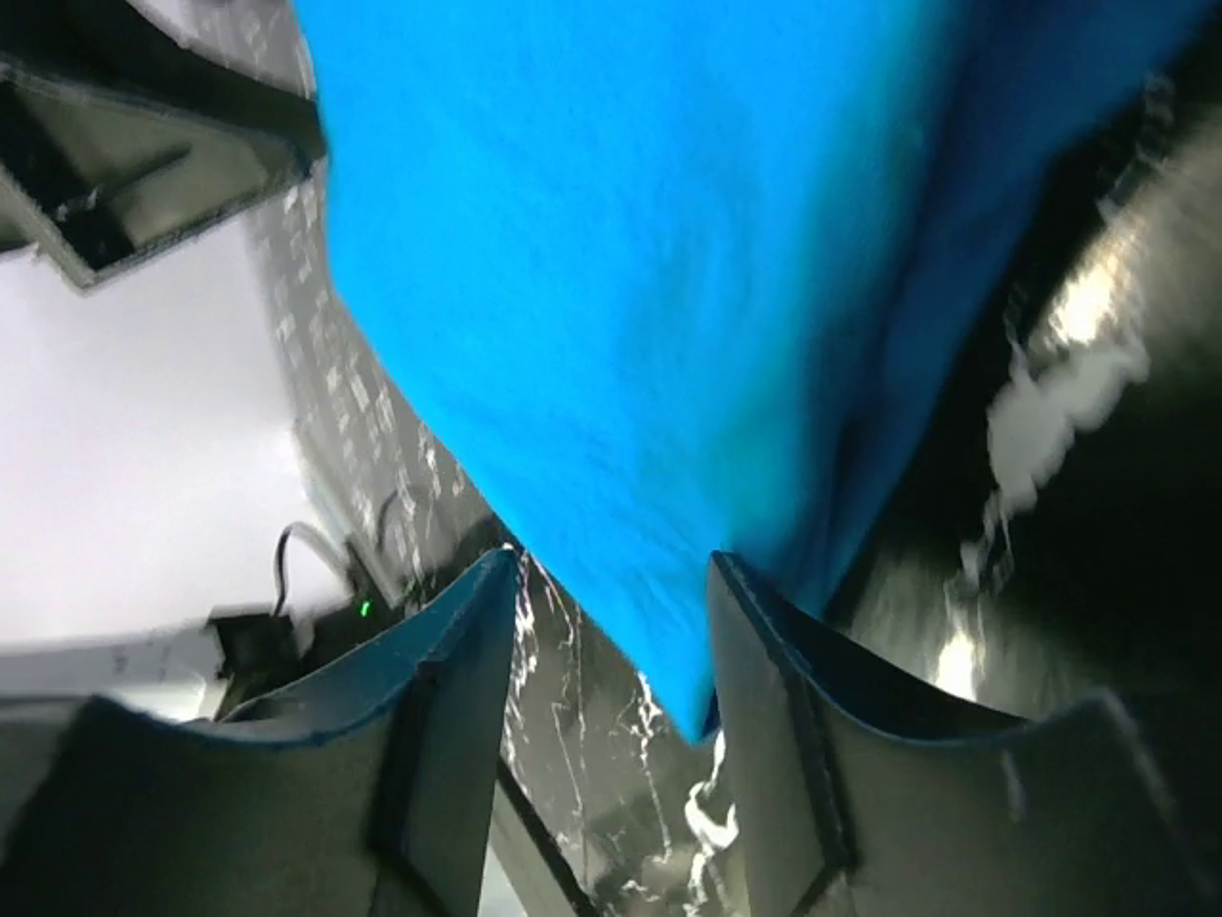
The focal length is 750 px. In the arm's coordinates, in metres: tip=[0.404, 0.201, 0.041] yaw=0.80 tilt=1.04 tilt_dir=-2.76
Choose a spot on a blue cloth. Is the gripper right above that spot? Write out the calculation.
Blue cloth: pixel (673, 253)
Where the gripper would land: (674, 538)
Gap right in the picture ≈ 0.000 m
Gap up in the picture ≈ 0.059 m
Picture right, in the arm's axes = (cos(yaw), sin(yaw)) = (cos(0.80), sin(0.80)) = (0.697, 0.717)
Picture up, in the arm's axes = (-sin(yaw), cos(yaw)) = (-0.717, 0.697)
Move = gap right × picture right + gap up × picture up = 0.000 × (0.697, 0.717) + 0.059 × (-0.717, 0.697) = (-0.042, 0.041) m
Goal = tip + move = (0.404, 0.201) + (-0.042, 0.041) = (0.362, 0.242) m
Distance to move = √((-0.042)² + 0.041²) = 0.059 m
Lined up (within 0.02 m)? 0.059 ≥ 0.02, so no
